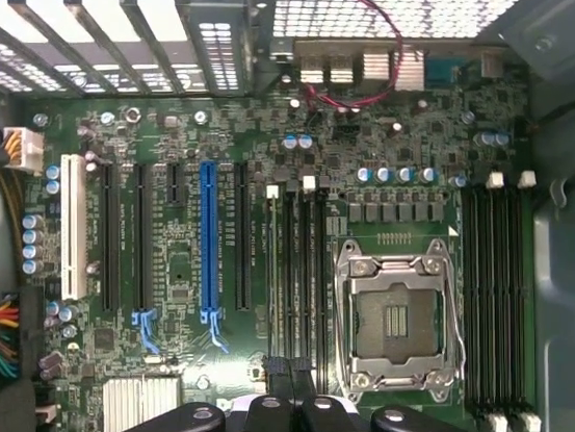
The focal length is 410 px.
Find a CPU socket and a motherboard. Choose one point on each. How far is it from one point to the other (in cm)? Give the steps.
CPU socket: at (396, 323), depth ≈ 25.7 cm
Motherboard: at (249, 267), depth ≈ 25.6 cm
Offset in the image plane ≈ 9.9 cm
Depth offset = 25.7 - 25.6 = 0.1 cm
Total distance = sqrt(offset in the image plane^2 + depth offset^2) = sqrt(9.9^2 + 0.1^2) = 9.9 cm
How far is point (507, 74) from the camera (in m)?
0.265
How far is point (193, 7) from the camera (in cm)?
15.3
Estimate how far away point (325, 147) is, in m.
0.261
